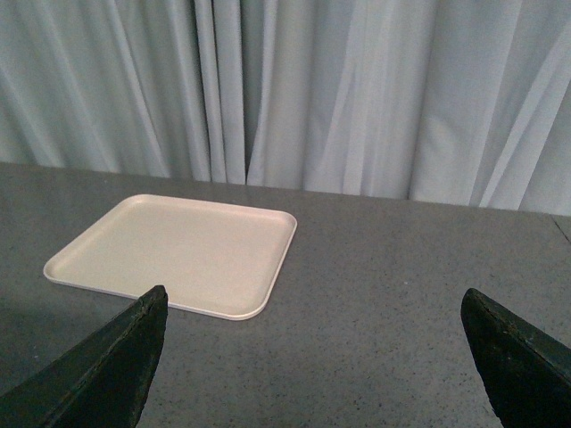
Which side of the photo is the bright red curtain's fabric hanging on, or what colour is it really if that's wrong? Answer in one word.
Grey
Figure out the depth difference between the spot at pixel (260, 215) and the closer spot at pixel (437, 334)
It's 202 mm deeper.
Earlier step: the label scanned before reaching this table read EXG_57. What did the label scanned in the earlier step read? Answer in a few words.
It read EXG_57.
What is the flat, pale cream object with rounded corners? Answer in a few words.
It looks like a shallow tray.
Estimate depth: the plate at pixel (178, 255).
Maybe 498 mm.
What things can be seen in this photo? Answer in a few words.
A tray, table, curtains and two gripper fingers.
